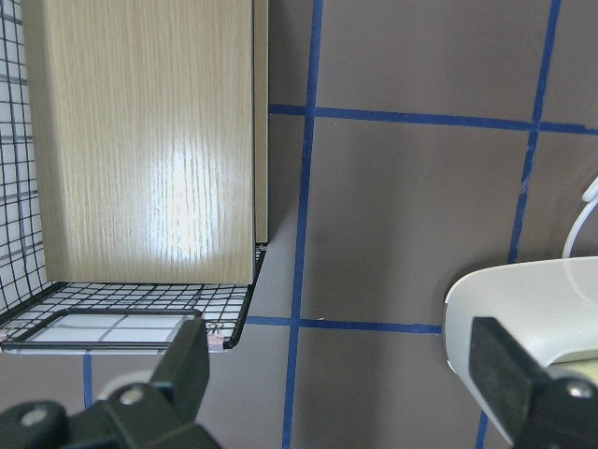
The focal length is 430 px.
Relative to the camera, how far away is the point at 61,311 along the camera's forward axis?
1.187 feet

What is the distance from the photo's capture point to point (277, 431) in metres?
0.510

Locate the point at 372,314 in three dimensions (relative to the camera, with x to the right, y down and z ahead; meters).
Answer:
(0.081, 0.101, 0.494)

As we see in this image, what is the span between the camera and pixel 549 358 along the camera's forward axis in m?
0.377

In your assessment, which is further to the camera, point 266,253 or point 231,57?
point 266,253

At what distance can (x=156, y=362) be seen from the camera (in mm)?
482

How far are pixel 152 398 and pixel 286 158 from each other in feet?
1.268

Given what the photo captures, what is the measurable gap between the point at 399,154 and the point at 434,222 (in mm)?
85

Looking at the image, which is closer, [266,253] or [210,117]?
[210,117]

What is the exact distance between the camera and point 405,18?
454 millimetres

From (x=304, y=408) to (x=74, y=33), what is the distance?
0.446m

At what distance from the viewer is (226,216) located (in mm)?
413

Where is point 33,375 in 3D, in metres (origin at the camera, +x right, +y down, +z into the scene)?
(-0.304, 0.169, 0.488)

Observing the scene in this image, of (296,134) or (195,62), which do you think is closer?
(195,62)

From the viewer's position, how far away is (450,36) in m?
0.458

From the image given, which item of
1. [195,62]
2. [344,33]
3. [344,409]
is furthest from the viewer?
[344,409]

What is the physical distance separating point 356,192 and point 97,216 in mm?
260

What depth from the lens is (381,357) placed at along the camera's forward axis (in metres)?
0.500

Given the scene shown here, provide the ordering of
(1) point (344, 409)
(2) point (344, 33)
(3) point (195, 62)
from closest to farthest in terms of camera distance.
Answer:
(3) point (195, 62) < (2) point (344, 33) < (1) point (344, 409)

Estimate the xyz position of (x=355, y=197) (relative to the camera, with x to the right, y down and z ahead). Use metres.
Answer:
(0.060, -0.031, 0.477)

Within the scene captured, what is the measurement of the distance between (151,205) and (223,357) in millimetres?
204

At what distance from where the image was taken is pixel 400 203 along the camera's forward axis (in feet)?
1.572

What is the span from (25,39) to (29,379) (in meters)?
0.362
